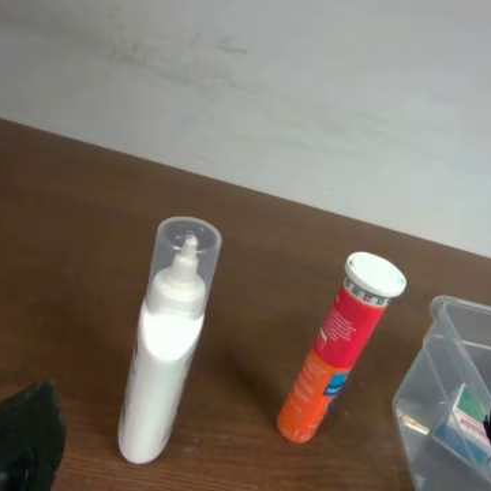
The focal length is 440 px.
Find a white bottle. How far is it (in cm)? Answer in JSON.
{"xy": [190, 239], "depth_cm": 20.2}
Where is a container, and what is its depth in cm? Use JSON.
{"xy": [487, 343], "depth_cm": 32.7}
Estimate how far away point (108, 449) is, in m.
0.250
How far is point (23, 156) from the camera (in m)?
0.498
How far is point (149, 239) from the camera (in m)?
0.441
